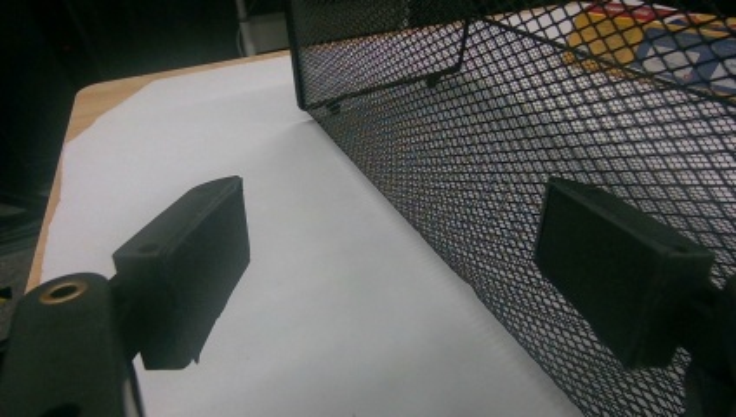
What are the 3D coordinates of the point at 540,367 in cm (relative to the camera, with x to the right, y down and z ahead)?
(7.3, 6.7, 15.9)

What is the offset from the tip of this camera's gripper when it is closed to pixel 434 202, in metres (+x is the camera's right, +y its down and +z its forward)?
(0.037, 0.001, 0.129)

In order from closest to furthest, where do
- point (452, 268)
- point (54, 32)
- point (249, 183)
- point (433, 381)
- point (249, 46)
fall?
1. point (433, 381)
2. point (452, 268)
3. point (249, 183)
4. point (54, 32)
5. point (249, 46)

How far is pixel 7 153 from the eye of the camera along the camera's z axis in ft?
3.861

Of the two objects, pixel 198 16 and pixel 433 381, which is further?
pixel 198 16

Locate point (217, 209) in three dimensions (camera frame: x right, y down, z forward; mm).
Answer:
(-35, 0, 89)

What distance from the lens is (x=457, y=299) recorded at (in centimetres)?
18.5

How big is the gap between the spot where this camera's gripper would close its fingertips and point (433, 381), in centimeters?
9.2

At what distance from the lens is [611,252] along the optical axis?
75mm

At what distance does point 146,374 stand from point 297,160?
0.545ft

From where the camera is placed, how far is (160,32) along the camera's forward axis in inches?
53.13

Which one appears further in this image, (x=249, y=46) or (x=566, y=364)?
(x=249, y=46)

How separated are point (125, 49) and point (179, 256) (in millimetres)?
1555

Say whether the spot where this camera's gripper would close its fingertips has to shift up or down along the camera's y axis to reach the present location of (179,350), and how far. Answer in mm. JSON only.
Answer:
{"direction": "down", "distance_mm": 33}

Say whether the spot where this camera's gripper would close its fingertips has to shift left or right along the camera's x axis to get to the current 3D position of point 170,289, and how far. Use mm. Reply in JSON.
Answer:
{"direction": "left", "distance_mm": 41}

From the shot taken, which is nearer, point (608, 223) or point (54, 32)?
point (608, 223)

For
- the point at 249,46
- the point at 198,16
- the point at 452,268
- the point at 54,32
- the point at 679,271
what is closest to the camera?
the point at 679,271

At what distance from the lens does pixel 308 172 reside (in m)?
0.268

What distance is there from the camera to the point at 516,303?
0.595ft

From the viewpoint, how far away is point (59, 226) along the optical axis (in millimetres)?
228

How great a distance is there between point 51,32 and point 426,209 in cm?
143.2

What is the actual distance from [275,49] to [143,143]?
1.524m

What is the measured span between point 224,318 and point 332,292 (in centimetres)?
5.2

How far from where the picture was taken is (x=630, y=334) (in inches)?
2.83

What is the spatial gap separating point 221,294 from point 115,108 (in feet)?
1.136

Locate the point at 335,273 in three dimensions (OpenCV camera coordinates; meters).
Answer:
(-0.017, 0.034, 0.199)

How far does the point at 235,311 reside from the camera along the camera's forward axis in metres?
0.181
